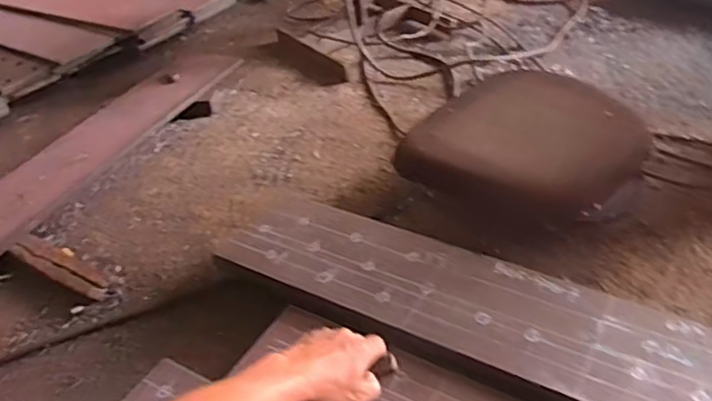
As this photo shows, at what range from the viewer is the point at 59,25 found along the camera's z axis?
2.125 m

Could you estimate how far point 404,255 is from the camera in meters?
1.052

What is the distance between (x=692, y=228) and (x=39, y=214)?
1357mm

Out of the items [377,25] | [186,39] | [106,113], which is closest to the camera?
[106,113]

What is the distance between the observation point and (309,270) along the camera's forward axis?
1.025m

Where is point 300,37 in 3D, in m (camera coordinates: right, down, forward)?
(-0.182, -0.535, 2.049)

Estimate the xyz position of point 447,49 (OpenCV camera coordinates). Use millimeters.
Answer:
(276, -454, 1885)

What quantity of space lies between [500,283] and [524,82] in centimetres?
45.2

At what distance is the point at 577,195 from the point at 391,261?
1.057 feet

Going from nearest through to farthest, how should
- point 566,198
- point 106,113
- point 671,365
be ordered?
1. point 671,365
2. point 566,198
3. point 106,113

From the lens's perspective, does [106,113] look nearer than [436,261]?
No

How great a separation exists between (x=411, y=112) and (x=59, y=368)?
101.4cm

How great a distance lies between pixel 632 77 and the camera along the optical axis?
1668 millimetres

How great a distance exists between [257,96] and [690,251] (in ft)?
3.853

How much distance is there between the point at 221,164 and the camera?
1512 millimetres

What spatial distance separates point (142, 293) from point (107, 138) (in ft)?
1.937

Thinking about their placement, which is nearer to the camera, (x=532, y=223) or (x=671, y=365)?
(x=671, y=365)

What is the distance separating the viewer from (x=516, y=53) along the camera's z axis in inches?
70.71

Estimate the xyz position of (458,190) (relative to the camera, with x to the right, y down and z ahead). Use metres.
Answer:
(0.182, -0.018, 1.108)

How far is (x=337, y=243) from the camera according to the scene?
1.077m

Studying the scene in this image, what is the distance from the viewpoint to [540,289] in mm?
951

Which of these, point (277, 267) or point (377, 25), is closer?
point (277, 267)

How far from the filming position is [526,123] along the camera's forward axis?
3.603 ft
